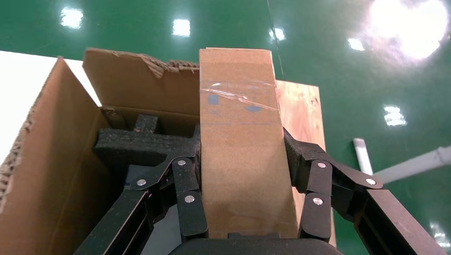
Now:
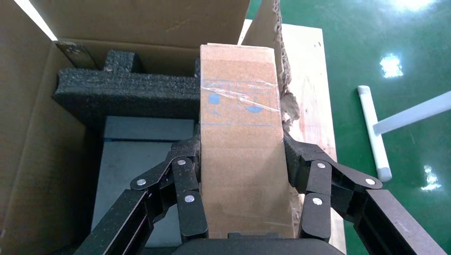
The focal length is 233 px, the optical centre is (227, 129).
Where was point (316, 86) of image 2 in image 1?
[313, 138]
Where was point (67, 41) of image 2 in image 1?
[108, 107]
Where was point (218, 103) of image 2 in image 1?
moved
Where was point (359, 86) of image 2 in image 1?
[354, 139]
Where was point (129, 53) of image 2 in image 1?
[153, 117]
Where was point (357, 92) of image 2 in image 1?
[353, 145]
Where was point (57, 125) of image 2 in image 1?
[92, 171]
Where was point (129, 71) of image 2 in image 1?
[152, 132]
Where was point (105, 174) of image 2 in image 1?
hidden
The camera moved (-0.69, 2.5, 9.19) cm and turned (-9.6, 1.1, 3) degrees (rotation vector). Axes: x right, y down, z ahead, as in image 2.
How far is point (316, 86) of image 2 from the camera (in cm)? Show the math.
Same point in image 1: (313, 138)
Lens distortion: small
Without the rotation = (313, 138) rotated by (9.6, -1.1, -3) degrees = (308, 94)
Parallax in x = 308 - 316 = -8 px, too small to triangulate
Depth by eye: about 109.6 cm
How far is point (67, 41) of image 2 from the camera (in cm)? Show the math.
Same point in image 1: (108, 107)
Lens distortion: small
Without the rotation = (108, 107) rotated by (9.6, -1.1, -3) degrees = (97, 73)
Parallax in y = 73 - 41 = 32 px
Pixels from centre = 73 - 129 = -56 px
Depth = (focal length * move down - pixels from centre * move ahead) / parallax = (233 * 2.5 - (-56) * 9.19) / 32 = (582.5 - (-514.64)) / 32 = 1097.14 / 32 = 34.3 cm
